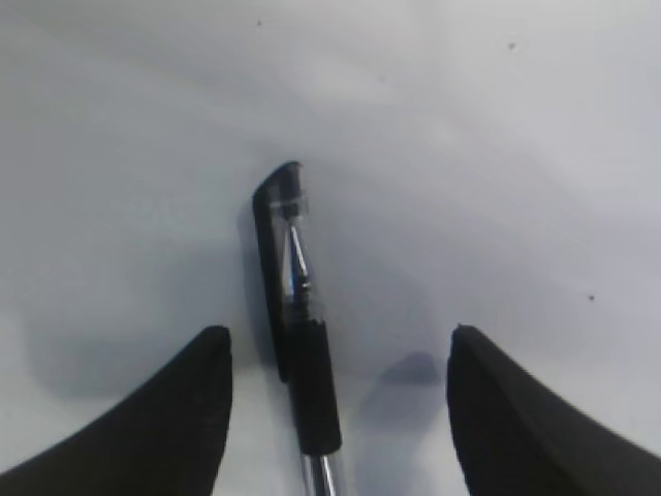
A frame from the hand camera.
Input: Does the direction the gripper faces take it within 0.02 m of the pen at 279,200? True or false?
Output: False
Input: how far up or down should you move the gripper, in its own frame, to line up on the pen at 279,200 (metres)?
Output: 0.038 m up
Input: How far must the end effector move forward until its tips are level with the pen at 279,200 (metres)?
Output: 0.009 m
